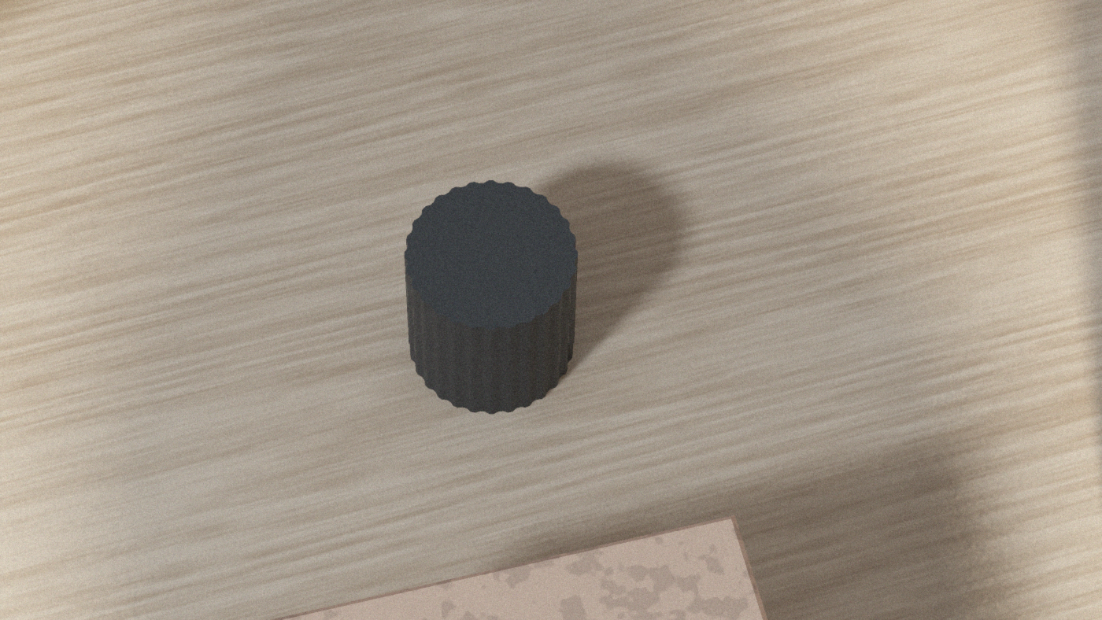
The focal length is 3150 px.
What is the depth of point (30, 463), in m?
0.499
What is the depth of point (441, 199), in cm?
49.1
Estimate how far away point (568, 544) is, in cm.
49.3
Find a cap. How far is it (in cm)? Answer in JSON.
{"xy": [491, 296], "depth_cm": 48.3}
